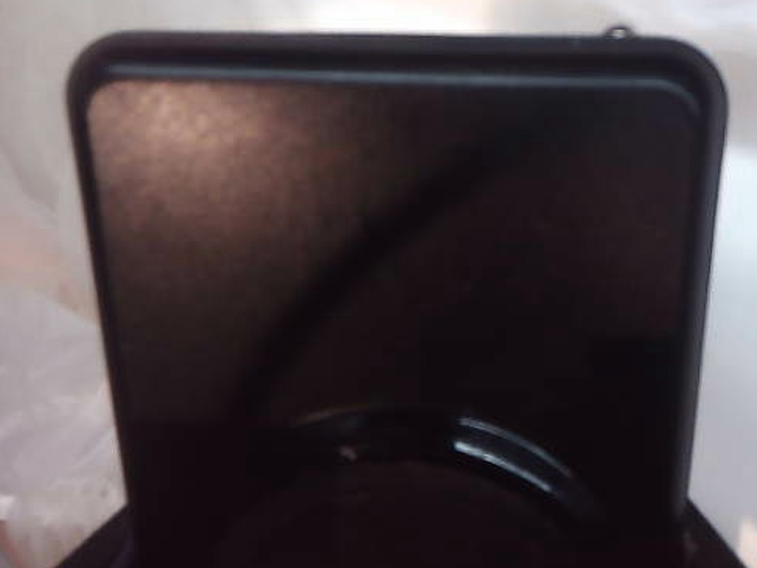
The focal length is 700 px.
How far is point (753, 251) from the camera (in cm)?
15.2
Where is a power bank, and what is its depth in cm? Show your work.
Location: (390, 259)
Opposite edges: (102, 317), (703, 321)
Size in the image = sqrt((703 - 102)^2 + (321 - 317)^2) = 601 px
True size: about 7.0 cm
Distance = focal length * true size / size in the image = 700 * 7.0 / 601 = 8.2 cm
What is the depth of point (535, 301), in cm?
8.0
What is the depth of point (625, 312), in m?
0.080
